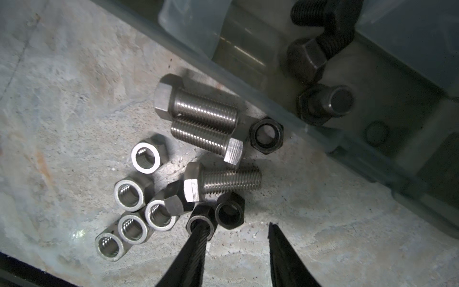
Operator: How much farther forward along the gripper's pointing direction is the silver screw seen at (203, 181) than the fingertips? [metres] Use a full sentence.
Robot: The forward distance from the fingertips along the approach axis to the silver screw seen at (203, 181) is 0.019 metres.
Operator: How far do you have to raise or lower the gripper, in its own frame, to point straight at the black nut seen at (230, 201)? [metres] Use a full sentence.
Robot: In the wrist camera image, the vertical offset of the black nut seen at (230, 201) from the gripper's pointing line is 0.004 metres up.
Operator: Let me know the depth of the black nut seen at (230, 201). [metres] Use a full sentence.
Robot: Looking through the camera, the black nut seen at (230, 201) is about 0.110 metres away.
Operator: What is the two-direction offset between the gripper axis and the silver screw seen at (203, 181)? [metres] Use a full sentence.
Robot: Aiming the tool tip at the silver screw seen at (203, 181) without moving forward requires 0.019 metres left and 0.020 metres up.
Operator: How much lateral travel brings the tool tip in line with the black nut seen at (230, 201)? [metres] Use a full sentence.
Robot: The side-to-side move that centers the gripper on the black nut seen at (230, 201) is 0.002 metres left.
